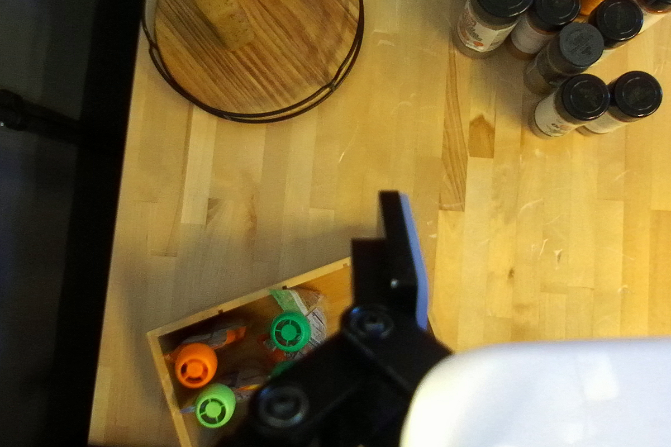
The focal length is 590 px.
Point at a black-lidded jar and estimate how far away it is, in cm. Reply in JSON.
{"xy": [572, 51], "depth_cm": 54.0}
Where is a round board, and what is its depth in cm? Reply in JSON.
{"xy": [259, 83], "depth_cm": 64.1}
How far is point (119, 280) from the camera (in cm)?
64.9
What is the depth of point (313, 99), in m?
0.635
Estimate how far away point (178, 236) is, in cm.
65.1
